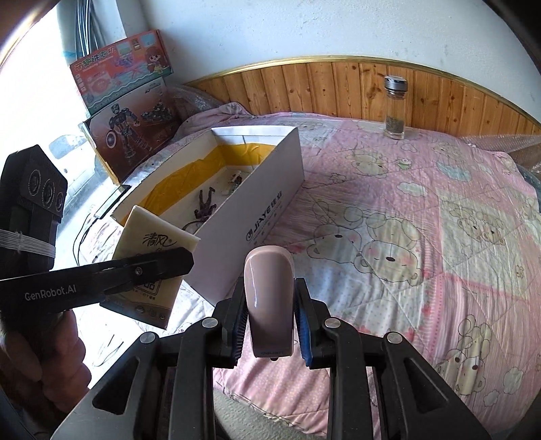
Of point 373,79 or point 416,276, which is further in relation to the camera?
point 373,79

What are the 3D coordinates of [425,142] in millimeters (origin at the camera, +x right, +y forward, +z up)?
(467, 456, 262)

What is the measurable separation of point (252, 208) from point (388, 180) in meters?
0.296

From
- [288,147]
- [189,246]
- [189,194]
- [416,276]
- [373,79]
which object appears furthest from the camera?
[373,79]

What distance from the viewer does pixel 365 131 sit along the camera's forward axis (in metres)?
0.535

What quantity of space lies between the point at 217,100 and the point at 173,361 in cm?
98.6

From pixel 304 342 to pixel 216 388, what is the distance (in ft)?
0.680

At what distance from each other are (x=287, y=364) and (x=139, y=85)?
42.66 inches

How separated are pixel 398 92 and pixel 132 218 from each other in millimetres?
623

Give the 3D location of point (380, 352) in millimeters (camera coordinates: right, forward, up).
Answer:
(43, 63, -48)

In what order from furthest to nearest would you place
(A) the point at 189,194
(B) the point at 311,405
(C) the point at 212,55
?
(C) the point at 212,55 → (A) the point at 189,194 → (B) the point at 311,405

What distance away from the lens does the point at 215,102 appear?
784 mm

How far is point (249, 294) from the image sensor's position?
0.096 m

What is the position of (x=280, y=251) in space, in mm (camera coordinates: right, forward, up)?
(5, 98, -11)

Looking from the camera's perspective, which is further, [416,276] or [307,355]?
[416,276]

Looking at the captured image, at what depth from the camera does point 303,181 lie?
0.412m

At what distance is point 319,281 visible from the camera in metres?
0.271

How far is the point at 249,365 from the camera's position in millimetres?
210

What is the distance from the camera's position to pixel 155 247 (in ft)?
0.401

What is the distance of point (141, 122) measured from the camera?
2.279 feet

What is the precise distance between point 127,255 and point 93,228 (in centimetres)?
65.2

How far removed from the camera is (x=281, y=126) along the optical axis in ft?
1.149

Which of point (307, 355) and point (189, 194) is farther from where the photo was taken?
point (189, 194)
